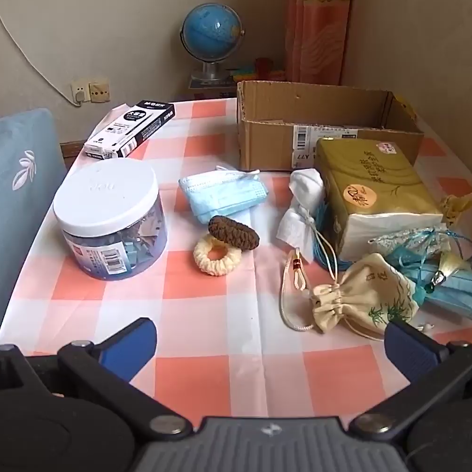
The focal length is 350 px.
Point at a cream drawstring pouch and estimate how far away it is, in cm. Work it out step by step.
Location: (372, 295)
Endpoints: (320, 329), (406, 277)
Span in pixels = sqrt((406 - 320)^2 + (329 - 277)^2) = 100 px
Physical span ≈ 7.6 cm
Distance from the camera = focal length * physical span / span in pixels = 350 * 7.6 / 100 = 26.6 cm
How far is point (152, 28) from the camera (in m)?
1.101
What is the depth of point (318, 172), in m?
0.371
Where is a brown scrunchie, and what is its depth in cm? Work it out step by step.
Location: (228, 231)
Endpoints: (208, 223), (258, 243)
Span in pixels = sqrt((258 - 208)^2 + (243 - 223)^2) = 54 px
Physical span ≈ 4.9 cm
Distance from the camera = focal length * physical span / span in pixels = 350 * 4.9 / 54 = 31.8 cm
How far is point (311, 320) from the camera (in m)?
0.274
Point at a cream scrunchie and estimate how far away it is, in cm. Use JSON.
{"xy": [213, 267], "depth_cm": 29.7}
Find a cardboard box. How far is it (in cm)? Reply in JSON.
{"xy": [286, 135], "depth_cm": 38.1}
